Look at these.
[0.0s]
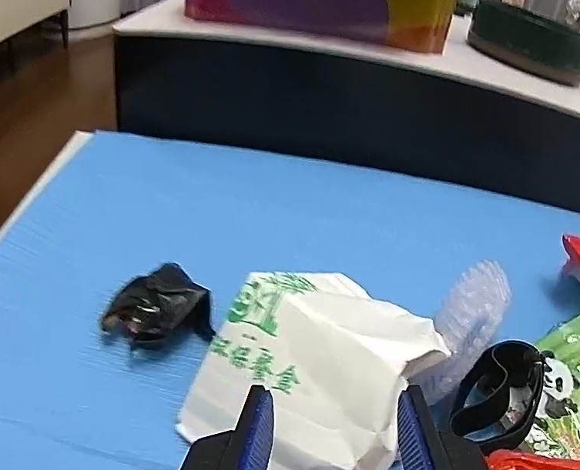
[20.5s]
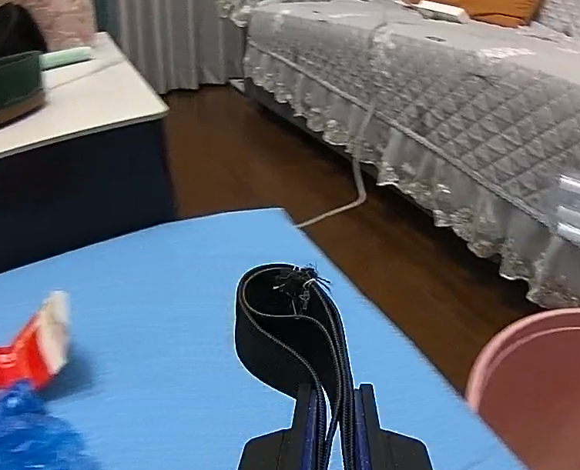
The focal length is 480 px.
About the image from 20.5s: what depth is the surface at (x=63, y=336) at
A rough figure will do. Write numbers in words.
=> two hundred thirty-four millimetres
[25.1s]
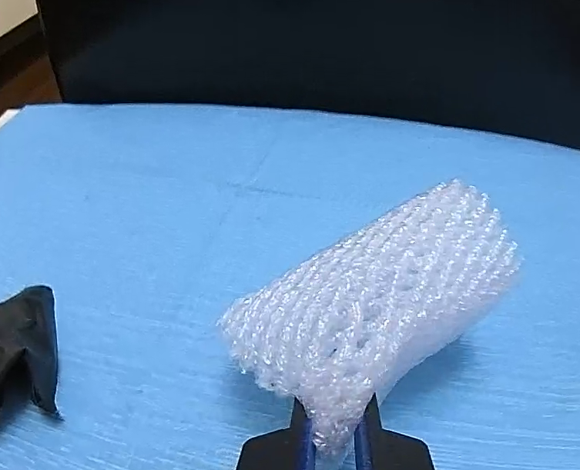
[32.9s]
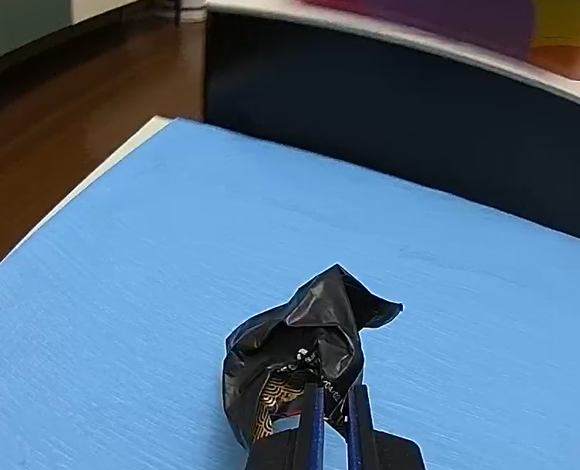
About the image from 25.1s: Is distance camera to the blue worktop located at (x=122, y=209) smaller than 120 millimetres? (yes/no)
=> no
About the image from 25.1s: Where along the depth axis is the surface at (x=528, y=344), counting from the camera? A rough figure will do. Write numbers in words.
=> one hundred fifty-eight millimetres
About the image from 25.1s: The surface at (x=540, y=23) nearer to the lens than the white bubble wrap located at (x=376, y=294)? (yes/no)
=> no
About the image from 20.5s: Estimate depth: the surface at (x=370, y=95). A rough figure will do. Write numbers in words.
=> one thousand three millimetres
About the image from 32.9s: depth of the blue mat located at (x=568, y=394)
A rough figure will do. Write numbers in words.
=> two hundred millimetres
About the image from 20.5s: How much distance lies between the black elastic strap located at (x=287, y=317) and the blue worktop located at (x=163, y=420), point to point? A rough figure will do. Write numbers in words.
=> one hundred forty-five millimetres
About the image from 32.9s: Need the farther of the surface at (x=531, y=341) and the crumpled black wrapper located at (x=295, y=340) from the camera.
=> the surface at (x=531, y=341)
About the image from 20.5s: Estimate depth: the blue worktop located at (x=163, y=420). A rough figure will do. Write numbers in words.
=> two hundred twenty-nine millimetres
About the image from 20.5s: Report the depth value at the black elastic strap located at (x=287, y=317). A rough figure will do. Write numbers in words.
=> one hundred twenty-four millimetres
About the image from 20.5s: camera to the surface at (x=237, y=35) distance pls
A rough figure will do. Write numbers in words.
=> two thousand one hundred thirty-three millimetres
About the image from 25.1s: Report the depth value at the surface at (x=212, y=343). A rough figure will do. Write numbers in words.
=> one hundred sixty-seven millimetres
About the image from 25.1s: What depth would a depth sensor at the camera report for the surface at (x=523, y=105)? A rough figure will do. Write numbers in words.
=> two hundred fifty millimetres
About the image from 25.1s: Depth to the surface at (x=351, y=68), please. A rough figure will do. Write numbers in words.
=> two hundred sixty-eight millimetres
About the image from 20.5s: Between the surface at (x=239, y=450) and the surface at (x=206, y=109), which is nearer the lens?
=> the surface at (x=239, y=450)
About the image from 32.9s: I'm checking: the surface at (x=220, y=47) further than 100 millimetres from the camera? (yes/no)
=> yes
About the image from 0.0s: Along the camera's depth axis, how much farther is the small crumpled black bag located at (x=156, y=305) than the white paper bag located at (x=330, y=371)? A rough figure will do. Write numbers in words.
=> fifty-six millimetres
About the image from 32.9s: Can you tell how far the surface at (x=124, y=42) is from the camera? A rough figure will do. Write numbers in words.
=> one thousand five hundred forty-eight millimetres
